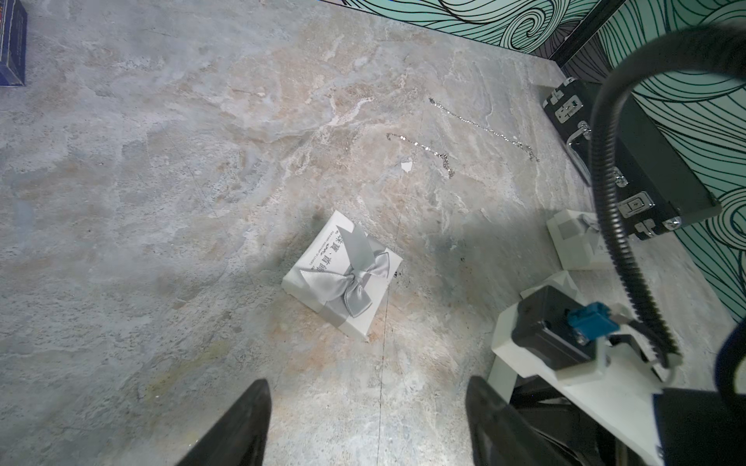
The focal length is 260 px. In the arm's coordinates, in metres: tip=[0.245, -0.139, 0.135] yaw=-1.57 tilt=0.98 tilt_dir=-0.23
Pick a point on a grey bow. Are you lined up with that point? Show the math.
Grey bow: at (343, 278)
Spot straight below the gripper: (314, 384)
Offset right in the image ~ 0.010 m
Offset up in the image ~ 0.068 m
Image right, in the arm's axes = (cos(yaw), sin(yaw)) = (cos(-1.57), sin(-1.57)) = (0.001, -1.000)
Image up, in the arm's axes = (-sin(yaw), cos(yaw)) = (1.000, 0.001)
Move = offset right * image right + offset up * image up = 0.010 * (0.001, -1.000) + 0.068 * (1.000, 0.001) = (0.068, -0.010) m
Target = tip + move = (0.245, -0.139) + (0.068, -0.010) = (0.313, -0.149) m
Length of the move = sqrt(0.068**2 + (-0.010)**2) = 0.069 m
Lined up (within 0.02 m)? 0.069 >= 0.02, so no
